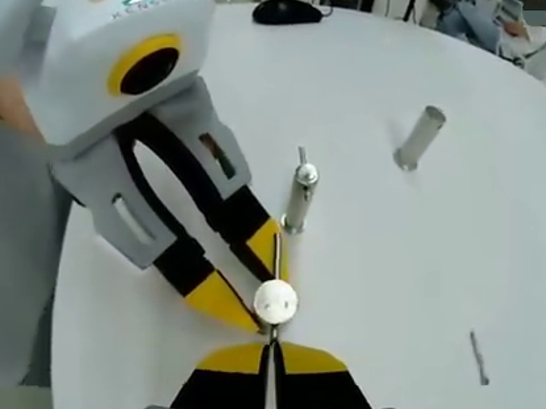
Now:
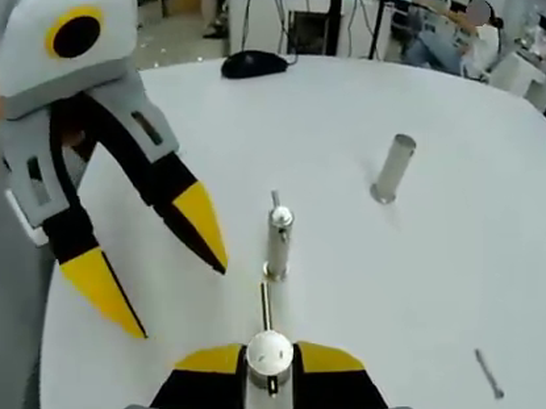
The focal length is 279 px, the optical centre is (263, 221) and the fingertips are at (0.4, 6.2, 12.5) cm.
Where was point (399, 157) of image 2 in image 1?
[426, 128]
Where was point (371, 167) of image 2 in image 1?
[398, 132]
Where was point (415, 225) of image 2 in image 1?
[432, 197]
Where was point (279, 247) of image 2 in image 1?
[300, 203]
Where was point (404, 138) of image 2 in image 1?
[434, 111]
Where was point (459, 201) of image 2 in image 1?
[479, 182]
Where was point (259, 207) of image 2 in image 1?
[286, 160]
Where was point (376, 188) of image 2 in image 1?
[400, 154]
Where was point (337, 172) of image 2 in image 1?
[363, 132]
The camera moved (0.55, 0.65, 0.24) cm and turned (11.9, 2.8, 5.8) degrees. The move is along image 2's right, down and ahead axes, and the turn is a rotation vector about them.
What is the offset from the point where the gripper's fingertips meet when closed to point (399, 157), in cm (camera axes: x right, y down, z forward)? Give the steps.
Same point in image 1: (426, 128)
Lens distortion: too large to triangulate
Depth by eye ≈ 20.2 cm
Right of the camera ≈ 10.9 cm
Down from the camera ≈ -5.1 cm
From the fingertips = (right, down, depth) − fingertips = (10.9, -5.1, 20.2) − (0.4, 6.2, 12.5) = (10.5, -11.3, 7.7) cm
Would the fingertips close on that exact spot? no
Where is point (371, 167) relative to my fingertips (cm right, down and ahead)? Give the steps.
Same point in image 1: (398, 132)
Lens distortion: too large to triangulate
Depth by eye ≈ 27.1 cm
Right of the camera ≈ 11.3 cm
Down from the camera ≈ -5.6 cm
From the fingertips = (right, down, depth) − fingertips = (11.3, -5.6, 27.1) − (0.4, 6.2, 12.5) = (10.9, -11.8, 14.6) cm
Would the fingertips close on that exact spot? no
